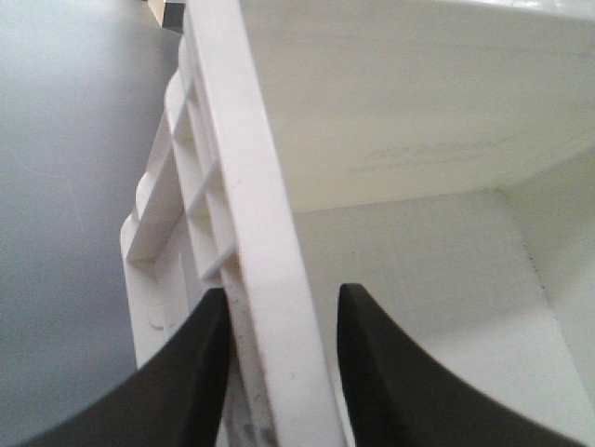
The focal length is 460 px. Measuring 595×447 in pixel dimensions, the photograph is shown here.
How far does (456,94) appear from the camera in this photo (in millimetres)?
259

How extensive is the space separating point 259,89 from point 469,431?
0.09 m

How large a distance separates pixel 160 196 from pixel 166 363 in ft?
0.45

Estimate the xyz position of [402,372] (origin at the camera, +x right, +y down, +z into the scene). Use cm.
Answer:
(1.9, 2.7, 7.5)

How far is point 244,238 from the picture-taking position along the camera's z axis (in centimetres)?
9.8

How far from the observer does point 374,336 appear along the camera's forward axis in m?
0.09

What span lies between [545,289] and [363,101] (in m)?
0.30

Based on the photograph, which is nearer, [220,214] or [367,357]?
[367,357]

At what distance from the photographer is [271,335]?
9.1cm

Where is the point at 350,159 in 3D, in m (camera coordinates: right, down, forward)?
(0.043, -0.029, 0.304)

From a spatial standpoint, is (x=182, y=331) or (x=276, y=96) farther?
(x=276, y=96)

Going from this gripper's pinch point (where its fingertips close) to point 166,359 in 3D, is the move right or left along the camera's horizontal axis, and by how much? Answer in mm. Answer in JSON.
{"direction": "left", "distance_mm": 21}

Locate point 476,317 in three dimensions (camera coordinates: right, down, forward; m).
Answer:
(0.155, 0.093, 0.379)

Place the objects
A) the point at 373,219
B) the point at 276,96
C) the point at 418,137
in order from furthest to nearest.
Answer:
the point at 373,219 > the point at 418,137 > the point at 276,96

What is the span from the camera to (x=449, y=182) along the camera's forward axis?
0.39 m

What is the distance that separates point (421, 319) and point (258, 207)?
0.954 ft

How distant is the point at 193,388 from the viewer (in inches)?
3.01

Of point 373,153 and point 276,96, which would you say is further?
point 373,153

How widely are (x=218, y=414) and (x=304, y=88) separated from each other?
0.15m

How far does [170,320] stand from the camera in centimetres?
29.1

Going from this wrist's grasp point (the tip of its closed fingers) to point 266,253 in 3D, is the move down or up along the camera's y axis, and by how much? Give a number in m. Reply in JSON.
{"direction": "up", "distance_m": 0.020}

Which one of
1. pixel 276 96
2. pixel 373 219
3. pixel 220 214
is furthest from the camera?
pixel 373 219

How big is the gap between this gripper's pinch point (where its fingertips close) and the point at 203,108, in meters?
0.06

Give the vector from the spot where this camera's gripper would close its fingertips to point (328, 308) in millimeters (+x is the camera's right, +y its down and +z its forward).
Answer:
(30, 45, 210)

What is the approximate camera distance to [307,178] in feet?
1.01

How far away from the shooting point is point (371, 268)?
1.164ft
